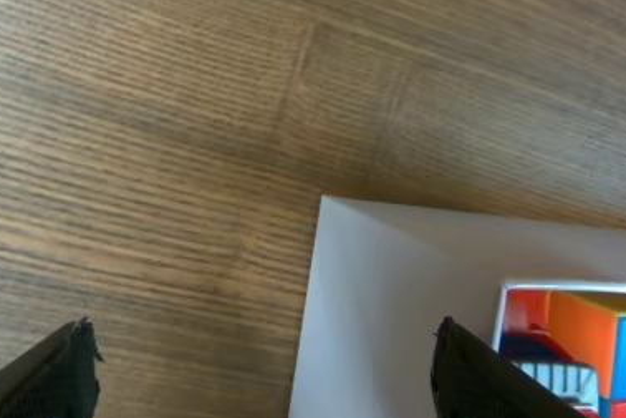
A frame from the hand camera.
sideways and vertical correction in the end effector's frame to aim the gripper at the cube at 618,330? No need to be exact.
Shift 10 cm to the right and 4 cm down.

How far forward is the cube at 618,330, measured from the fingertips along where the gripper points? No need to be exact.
4 cm.

